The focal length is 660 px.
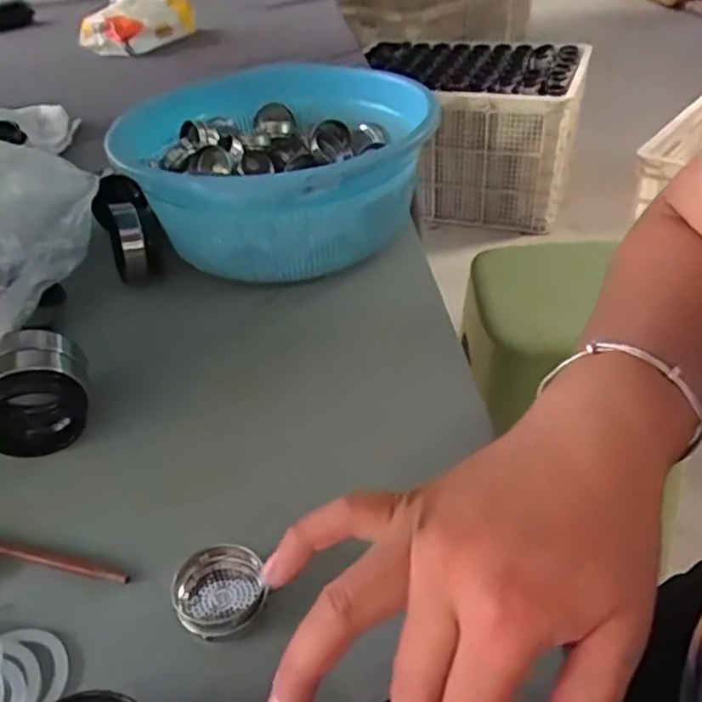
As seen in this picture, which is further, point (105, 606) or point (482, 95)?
point (482, 95)

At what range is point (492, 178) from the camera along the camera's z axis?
194.0 cm

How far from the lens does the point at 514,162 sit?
1.916 metres

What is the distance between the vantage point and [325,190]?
47.7 cm

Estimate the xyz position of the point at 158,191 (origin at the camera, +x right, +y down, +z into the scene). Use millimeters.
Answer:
(-148, -123, 513)

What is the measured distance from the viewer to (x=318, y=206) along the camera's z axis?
490mm

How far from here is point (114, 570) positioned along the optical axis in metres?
0.358

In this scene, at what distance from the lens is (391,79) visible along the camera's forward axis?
65.1 centimetres

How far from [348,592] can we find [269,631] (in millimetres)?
111

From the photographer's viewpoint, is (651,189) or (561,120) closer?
(651,189)

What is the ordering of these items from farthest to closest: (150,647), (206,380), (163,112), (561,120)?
(561,120) > (163,112) > (206,380) > (150,647)

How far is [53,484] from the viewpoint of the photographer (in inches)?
16.83

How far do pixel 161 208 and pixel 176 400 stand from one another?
0.513ft

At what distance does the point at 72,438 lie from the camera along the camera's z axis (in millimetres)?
436

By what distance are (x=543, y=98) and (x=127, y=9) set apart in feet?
3.691

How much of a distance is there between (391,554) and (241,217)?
1.043 feet

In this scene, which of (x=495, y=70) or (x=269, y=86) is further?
(x=495, y=70)

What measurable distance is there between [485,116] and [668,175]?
62.0 centimetres

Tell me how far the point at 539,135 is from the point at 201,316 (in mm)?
1585

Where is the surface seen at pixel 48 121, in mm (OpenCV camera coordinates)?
(-419, -318, 919)

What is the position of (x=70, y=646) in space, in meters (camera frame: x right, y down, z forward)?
(-0.140, 0.147, 0.331)

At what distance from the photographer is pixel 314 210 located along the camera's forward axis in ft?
1.614

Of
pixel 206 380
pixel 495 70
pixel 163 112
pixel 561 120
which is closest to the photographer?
pixel 206 380
